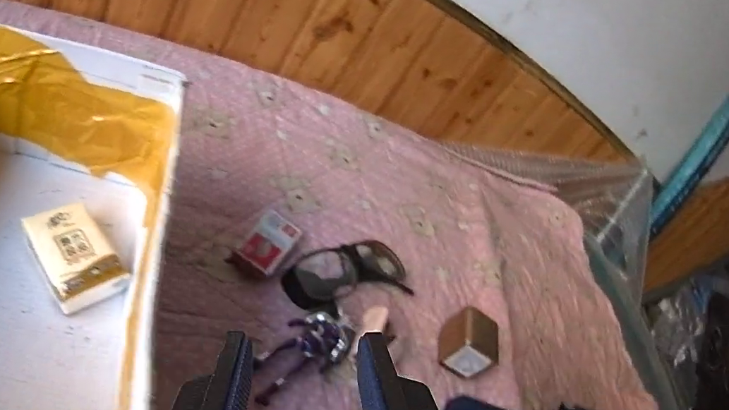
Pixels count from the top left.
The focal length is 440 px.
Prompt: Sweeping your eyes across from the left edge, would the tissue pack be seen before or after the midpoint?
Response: before

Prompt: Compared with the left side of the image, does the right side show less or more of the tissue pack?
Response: less

